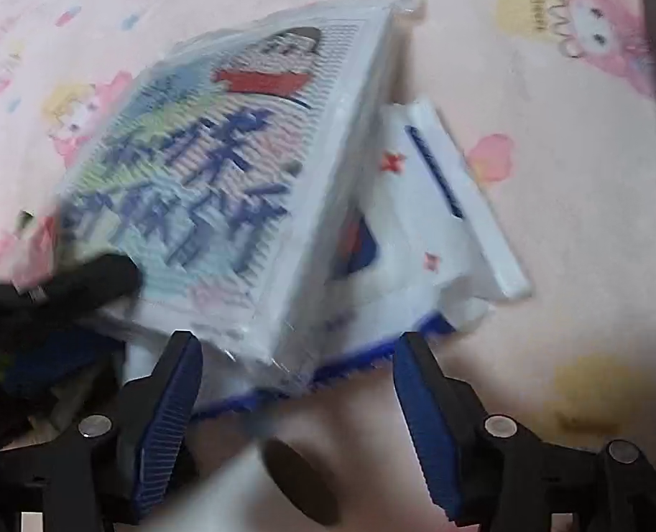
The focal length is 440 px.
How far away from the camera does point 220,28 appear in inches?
9.62

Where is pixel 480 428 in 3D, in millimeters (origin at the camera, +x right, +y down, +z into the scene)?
(29, 31, 76)

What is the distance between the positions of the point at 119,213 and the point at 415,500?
15.7 cm

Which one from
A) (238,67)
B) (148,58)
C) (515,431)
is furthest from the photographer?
(148,58)

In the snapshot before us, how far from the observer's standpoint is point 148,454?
7.1 cm

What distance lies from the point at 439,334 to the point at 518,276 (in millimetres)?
33

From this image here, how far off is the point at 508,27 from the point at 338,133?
0.11 metres

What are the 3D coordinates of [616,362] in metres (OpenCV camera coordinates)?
(0.098, 0.034, 0.124)

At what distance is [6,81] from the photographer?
1.102 feet

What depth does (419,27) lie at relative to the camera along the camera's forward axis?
0.19m

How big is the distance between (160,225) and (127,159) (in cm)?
5.2

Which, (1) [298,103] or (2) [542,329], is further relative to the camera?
(1) [298,103]

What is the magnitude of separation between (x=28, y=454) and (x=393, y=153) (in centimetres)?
14.4

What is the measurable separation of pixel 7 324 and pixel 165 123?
0.12 meters

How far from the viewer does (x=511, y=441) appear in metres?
0.07

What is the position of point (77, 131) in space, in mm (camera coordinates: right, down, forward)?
(-175, -91, 263)

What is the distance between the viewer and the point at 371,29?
0.565ft

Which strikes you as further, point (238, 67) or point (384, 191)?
point (238, 67)

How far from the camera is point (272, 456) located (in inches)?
5.63

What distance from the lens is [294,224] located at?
0.443 ft

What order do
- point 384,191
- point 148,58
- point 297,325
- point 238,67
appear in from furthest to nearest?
point 148,58 > point 238,67 > point 384,191 > point 297,325

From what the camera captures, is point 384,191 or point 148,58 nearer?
point 384,191

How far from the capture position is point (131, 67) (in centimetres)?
26.7
